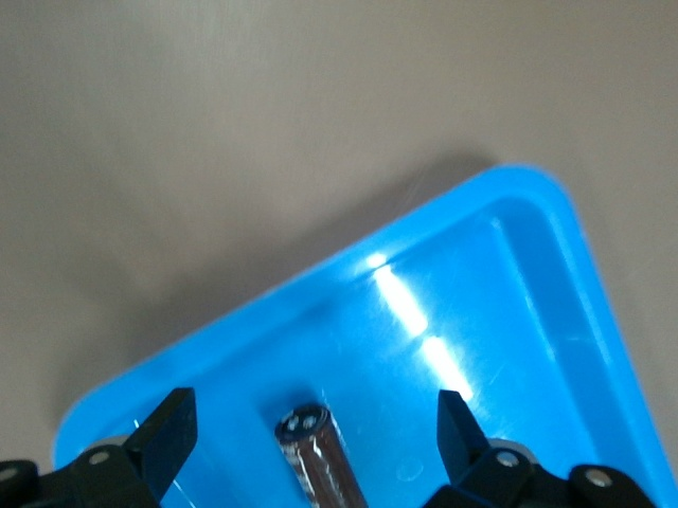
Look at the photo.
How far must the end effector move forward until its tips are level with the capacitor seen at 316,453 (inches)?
About 0.9 in along the axis.
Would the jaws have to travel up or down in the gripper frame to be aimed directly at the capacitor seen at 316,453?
Move the gripper down.
